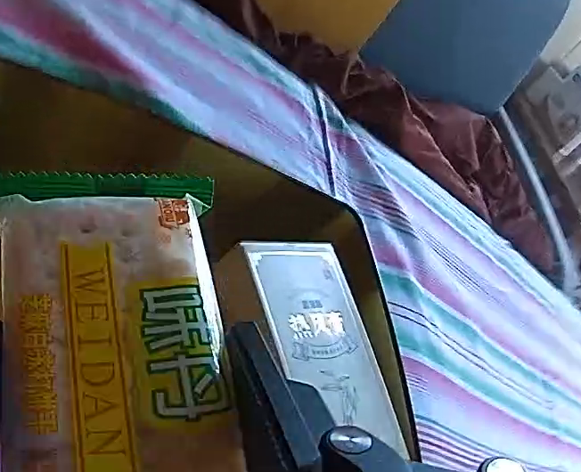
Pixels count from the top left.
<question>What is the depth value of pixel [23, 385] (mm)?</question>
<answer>94mm.</answer>
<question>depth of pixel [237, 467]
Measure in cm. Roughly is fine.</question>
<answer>10cm from the camera.</answer>
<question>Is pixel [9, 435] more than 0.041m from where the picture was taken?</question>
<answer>Yes.</answer>
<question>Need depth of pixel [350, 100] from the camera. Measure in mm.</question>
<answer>The depth is 491mm.</answer>
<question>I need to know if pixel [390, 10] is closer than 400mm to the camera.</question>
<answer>No.</answer>
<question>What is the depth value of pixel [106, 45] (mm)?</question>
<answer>275mm.</answer>
